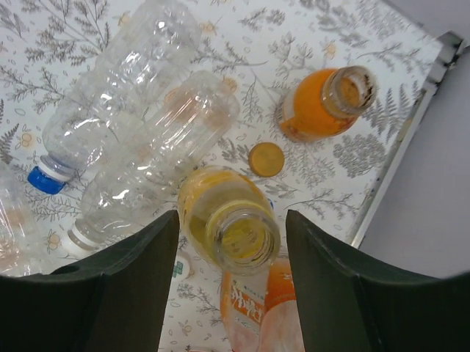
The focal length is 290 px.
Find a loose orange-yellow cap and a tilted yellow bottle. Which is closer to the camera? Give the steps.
Loose orange-yellow cap: at (265, 159), depth ~ 32.2 cm
Tilted yellow bottle: at (236, 236), depth ~ 16.1 cm
Comparison: 16.1 < 32.2
Closer to the camera: tilted yellow bottle
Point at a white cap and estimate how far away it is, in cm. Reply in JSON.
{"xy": [77, 236], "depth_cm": 26.1}
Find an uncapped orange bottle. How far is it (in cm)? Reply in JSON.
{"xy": [327, 103], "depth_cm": 23.9}
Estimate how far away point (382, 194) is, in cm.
37.1
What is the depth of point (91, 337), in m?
0.06
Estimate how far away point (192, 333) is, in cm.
32.7
